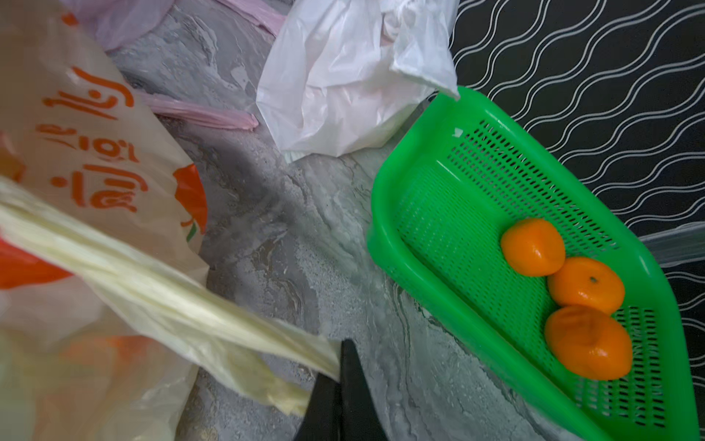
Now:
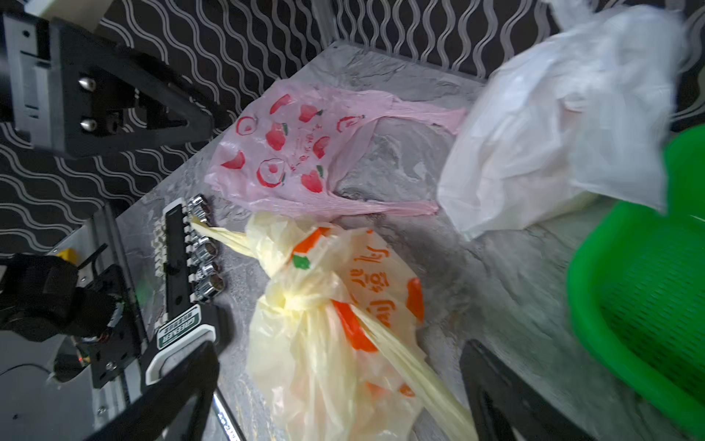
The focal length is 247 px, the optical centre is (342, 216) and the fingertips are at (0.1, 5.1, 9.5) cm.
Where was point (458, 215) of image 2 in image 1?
[279, 131]
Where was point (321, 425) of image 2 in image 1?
out of view
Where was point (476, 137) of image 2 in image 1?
[304, 20]
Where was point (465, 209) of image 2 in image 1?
[288, 127]
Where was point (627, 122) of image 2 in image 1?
[433, 31]
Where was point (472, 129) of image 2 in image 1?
[300, 9]
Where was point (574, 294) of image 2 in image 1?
[375, 205]
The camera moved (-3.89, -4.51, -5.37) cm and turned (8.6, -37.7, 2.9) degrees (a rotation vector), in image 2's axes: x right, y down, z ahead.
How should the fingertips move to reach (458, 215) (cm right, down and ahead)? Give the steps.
Match in image 1: (279, 131)
Lens distortion: small, but non-square pixels can throw off triangulation
Depth by eye ≈ 31.1 cm
Right of the camera = (x - centre x) * depth / focal length = (458 - 342) * 31.1 / 247 = 14.6 cm
Down from the camera = (y - centre y) * depth / focal length = (215 - 216) * 31.1 / 247 = -0.1 cm
From the fingertips = (right, down, depth) - fingertips = (14.6, -0.1, 31.1) - (0.1, 5.1, 9.5) = (14.5, -5.2, 21.6) cm
Between the fingers? no
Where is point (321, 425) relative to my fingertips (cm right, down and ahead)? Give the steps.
Match in image 1: out of view, so can't triangulate
Depth by eye ≈ 16.1 cm
Right of the camera ≈ -1.3 cm
Down from the camera ≈ 12.7 cm
From the fingertips = (right, down, depth) - fingertips = (-1.3, 12.7, 16.1) - (0.1, 5.1, 9.5) = (-1.4, 7.6, 6.6) cm
Between the fingers? no
